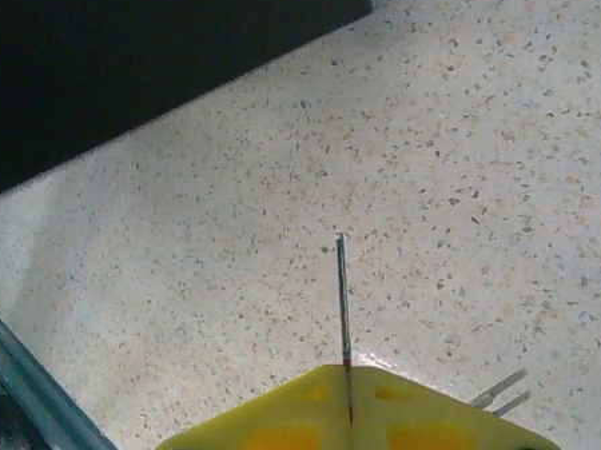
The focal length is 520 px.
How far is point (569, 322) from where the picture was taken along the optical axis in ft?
0.579

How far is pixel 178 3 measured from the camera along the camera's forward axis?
141 millimetres

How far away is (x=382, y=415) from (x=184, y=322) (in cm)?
27.0

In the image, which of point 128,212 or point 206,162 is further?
point 128,212

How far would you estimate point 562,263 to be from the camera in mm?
178

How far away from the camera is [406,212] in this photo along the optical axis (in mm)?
222

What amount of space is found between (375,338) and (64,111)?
15.8 cm

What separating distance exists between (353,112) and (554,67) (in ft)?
0.302

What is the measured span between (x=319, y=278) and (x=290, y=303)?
0.024 m

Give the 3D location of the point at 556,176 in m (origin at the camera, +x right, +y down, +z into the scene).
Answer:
(0.092, -0.017, 0.179)

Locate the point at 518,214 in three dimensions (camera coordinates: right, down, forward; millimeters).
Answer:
(81, -4, 188)

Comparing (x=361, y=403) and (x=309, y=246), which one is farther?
(x=309, y=246)

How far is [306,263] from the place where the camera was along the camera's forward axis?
0.261m

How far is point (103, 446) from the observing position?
1.294 feet

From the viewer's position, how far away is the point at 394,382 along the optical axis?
0.273ft

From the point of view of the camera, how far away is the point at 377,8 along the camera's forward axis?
23.3cm

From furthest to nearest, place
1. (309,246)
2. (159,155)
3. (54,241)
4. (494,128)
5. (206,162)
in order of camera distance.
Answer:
(54,241), (159,155), (206,162), (309,246), (494,128)

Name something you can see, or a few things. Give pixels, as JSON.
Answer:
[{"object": "thin key", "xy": [342, 301]}]
